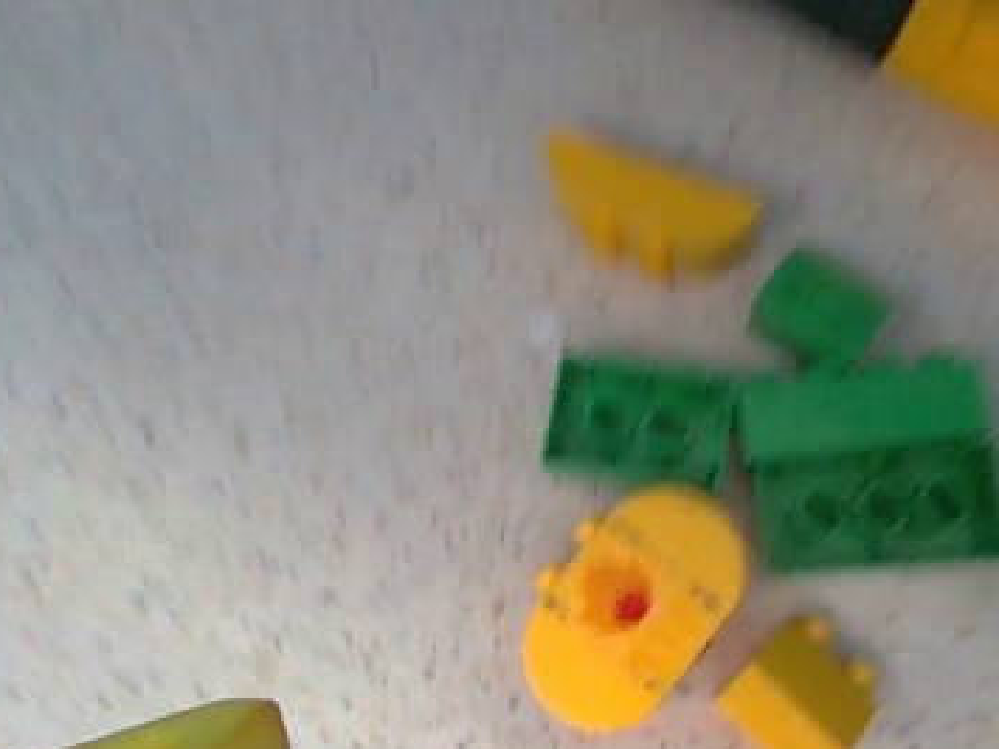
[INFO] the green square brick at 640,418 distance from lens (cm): 29.5
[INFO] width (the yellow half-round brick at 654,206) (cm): 3.2
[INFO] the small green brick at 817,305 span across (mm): 33
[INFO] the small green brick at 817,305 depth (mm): 295
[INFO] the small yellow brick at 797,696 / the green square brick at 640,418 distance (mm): 81
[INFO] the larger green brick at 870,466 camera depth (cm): 29.0
